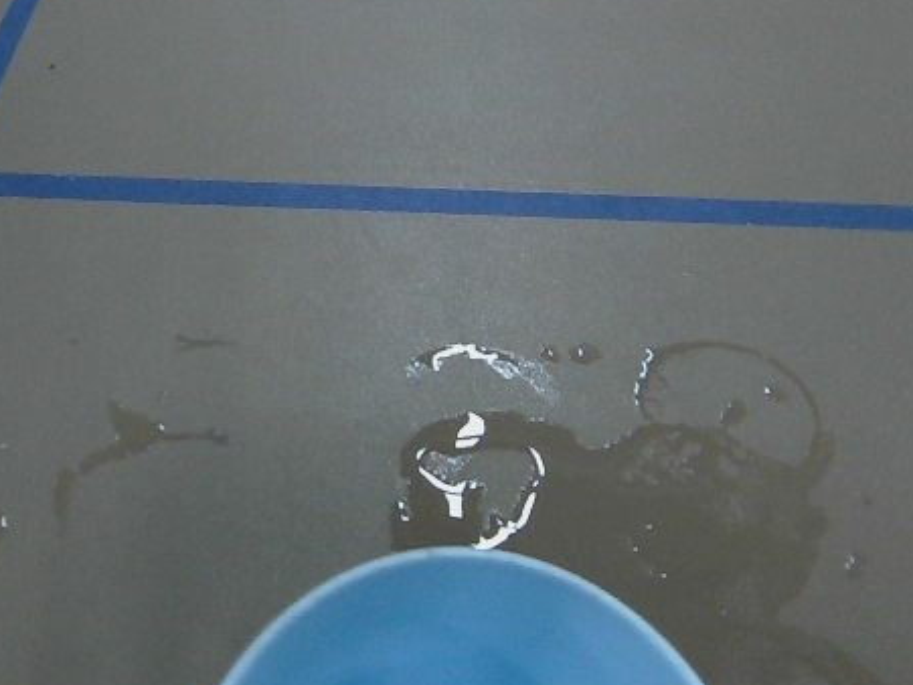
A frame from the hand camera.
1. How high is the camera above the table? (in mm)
It's 217 mm up.
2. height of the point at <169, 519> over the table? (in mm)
It's 0 mm up.
